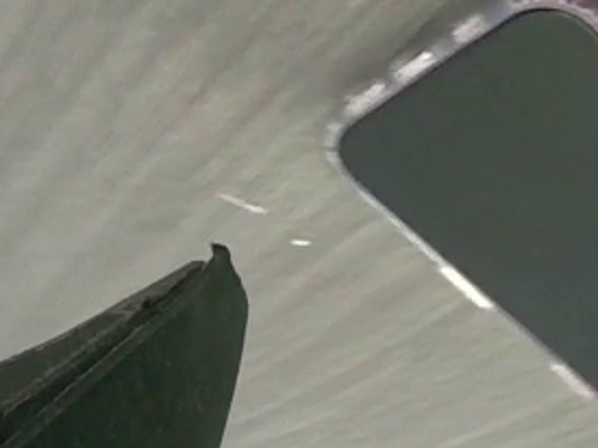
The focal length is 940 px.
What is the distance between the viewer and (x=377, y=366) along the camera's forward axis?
0.910 feet

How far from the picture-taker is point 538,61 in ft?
0.548

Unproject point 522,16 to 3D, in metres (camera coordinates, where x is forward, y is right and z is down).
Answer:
(0.161, 0.039, -0.037)

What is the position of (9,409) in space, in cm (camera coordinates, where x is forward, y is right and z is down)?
(9.6, -2.5, 1.7)

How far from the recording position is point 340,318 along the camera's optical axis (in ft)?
0.875

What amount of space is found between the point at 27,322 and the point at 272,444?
0.286 ft

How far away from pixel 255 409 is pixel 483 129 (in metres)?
0.163

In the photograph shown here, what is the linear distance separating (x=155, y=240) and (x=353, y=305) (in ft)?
0.183

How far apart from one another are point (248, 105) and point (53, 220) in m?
0.085

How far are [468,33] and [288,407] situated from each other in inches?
6.86

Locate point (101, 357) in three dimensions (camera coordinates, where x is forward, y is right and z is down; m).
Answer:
(0.110, -0.020, 0.014)

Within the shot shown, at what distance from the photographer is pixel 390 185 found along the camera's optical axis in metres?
0.206

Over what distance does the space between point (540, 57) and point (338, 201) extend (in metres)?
0.077

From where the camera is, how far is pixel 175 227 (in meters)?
0.262

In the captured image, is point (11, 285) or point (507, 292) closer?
point (507, 292)

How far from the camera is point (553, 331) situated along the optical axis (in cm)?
22.3

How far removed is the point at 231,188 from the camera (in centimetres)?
24.2

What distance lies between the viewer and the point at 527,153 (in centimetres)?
18.5

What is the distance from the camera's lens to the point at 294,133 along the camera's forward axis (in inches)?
8.64
